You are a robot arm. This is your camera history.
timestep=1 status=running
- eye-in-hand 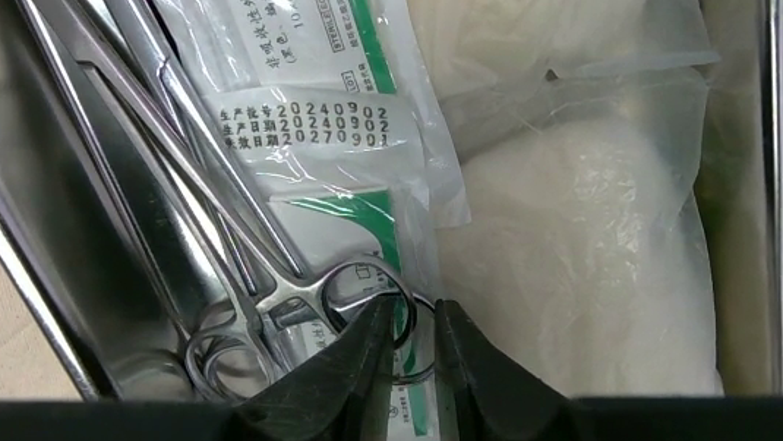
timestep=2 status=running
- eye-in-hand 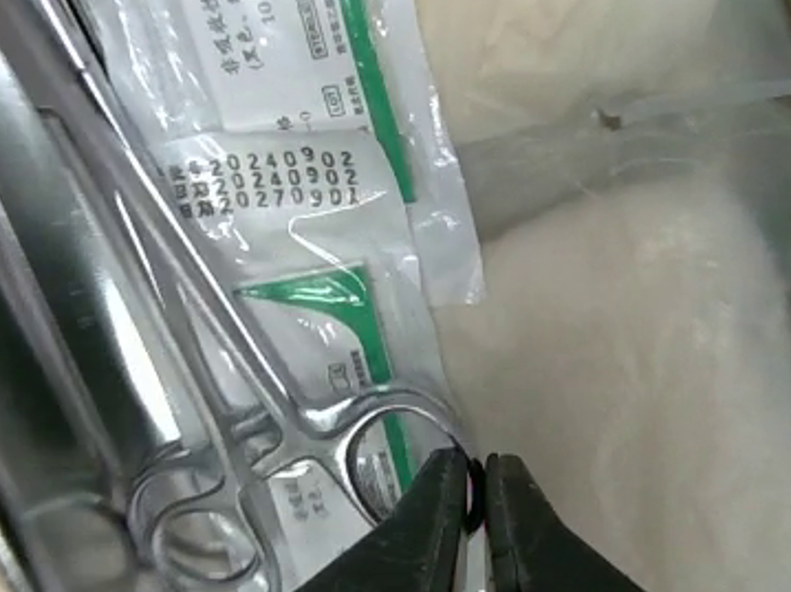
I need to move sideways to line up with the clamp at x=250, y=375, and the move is 1.6 inches to the left.
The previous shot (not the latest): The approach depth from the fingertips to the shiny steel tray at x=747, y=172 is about 0.6 inches.
